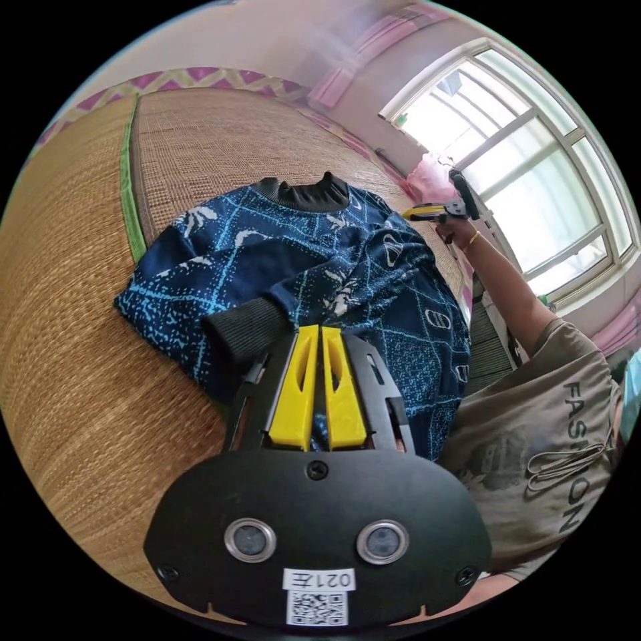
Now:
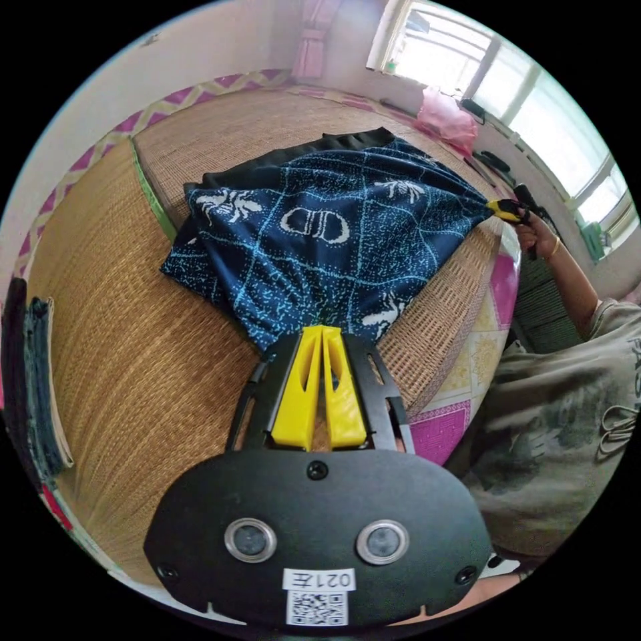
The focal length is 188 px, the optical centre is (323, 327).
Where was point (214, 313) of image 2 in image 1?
[192, 391]
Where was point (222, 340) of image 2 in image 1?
[204, 428]
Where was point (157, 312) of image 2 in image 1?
[105, 370]
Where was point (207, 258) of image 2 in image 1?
[186, 308]
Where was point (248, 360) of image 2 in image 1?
hidden
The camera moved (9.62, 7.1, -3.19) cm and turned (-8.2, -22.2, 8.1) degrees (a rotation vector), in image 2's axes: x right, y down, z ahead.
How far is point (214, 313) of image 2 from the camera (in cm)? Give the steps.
Match in image 1: (192, 391)
Lens distortion: too large to triangulate
Depth ≈ 23.4 cm
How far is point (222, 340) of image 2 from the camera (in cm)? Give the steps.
Match in image 1: (204, 428)
Lens distortion: too large to triangulate
Depth ≈ 22.8 cm
